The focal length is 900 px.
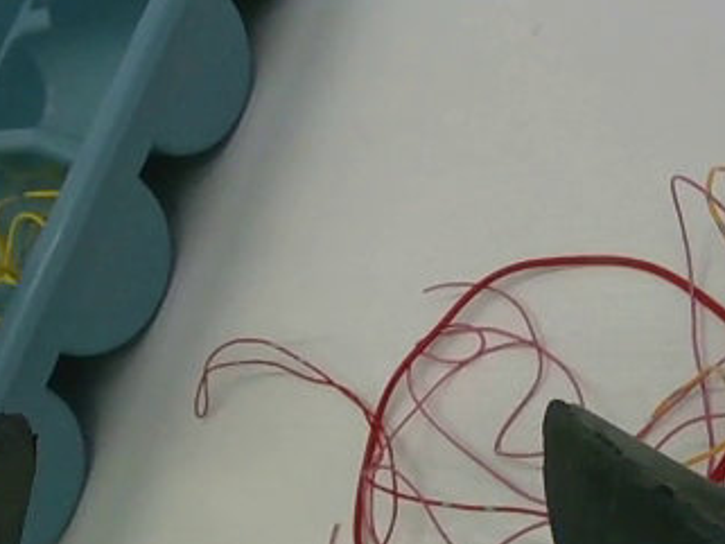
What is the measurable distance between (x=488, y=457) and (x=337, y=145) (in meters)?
0.197

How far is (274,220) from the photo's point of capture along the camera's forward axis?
1.530 feet

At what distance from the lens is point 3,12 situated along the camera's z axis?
661mm

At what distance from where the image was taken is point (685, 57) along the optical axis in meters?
0.358

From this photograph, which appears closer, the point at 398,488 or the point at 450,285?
the point at 398,488

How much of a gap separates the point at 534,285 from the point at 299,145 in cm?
18.0

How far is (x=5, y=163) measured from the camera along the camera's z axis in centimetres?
54.9

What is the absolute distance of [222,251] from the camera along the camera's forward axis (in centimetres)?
48.2

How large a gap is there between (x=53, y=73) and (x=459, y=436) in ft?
1.564

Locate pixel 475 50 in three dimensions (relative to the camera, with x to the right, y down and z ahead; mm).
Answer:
(53, -105, 432)

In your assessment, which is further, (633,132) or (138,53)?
(138,53)

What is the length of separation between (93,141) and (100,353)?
14.0 cm

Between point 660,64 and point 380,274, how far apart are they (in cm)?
14.4

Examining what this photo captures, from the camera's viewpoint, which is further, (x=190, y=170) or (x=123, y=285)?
(x=190, y=170)

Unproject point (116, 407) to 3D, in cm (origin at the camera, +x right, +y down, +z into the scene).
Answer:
(-13.4, 7.4, 47.7)

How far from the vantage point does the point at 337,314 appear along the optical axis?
0.408 metres

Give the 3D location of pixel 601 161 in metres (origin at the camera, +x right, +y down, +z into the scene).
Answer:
(0.094, -0.043, 0.359)

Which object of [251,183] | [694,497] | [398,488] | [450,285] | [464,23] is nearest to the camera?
[694,497]

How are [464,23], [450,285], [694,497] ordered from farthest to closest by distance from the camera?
[464,23] > [450,285] > [694,497]

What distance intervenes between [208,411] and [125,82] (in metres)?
0.165

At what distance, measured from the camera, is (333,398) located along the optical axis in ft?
1.270

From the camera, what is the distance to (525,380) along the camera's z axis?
1.099 feet

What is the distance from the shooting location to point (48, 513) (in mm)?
439
